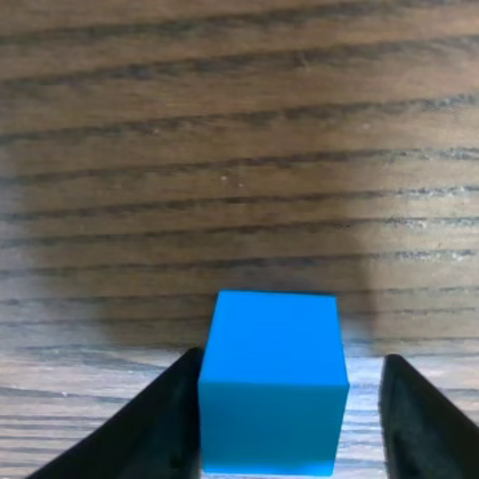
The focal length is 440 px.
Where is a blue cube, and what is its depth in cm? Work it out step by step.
Pixel: (274, 386)
Edges: (200, 381), (347, 385)
Size in the image = sqrt((347 - 200)^2 + (385 - 381)^2) = 147 px
Actual size: about 2.5 cm
Depth = focal length * actual size / size in the image = 440 * 2.5 / 147 = 7.5 cm
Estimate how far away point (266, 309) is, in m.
0.091
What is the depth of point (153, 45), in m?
0.074
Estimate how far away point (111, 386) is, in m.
0.110
